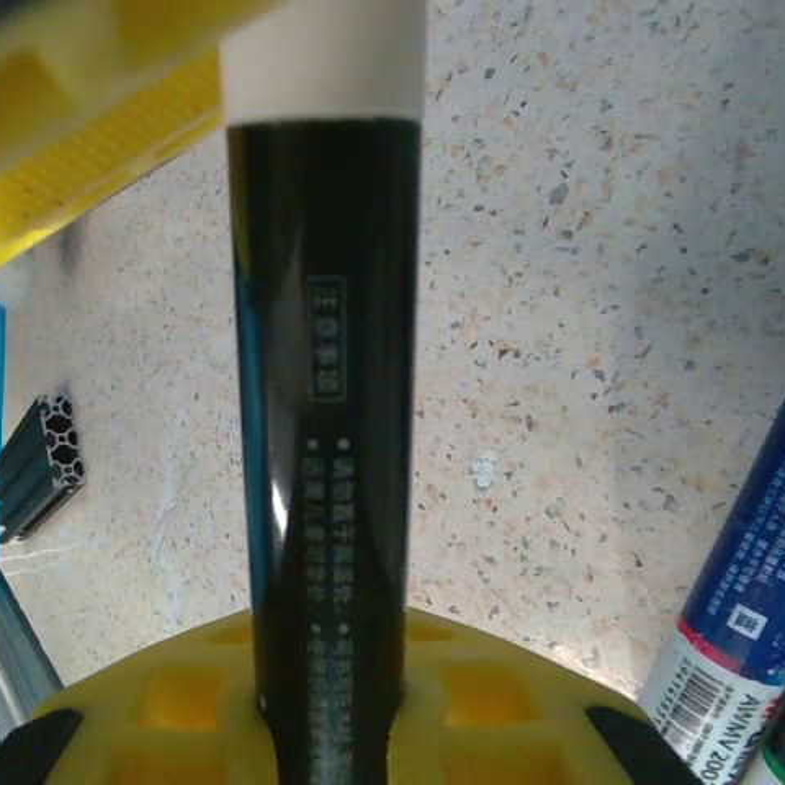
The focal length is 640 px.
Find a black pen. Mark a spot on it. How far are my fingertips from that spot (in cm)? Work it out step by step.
Where the fingertips would meet: at (332, 636), depth ≈ 9.3 cm
Black pen: at (324, 409), depth ≈ 5.4 cm
Ahead = object depth − fingertip depth = 5.4 − 9.3 = -3.9 cm
Right of the fingertips ≈ -0.1 cm
Down from the fingertips ≈ -3.4 cm
Distance = √(ahead² + right² + down²) = √((-3.9)² + (-0.1)² + (-3.4)²) = 5.2 cm
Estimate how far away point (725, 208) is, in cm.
12.3
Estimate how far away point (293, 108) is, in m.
0.047
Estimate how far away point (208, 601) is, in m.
0.285
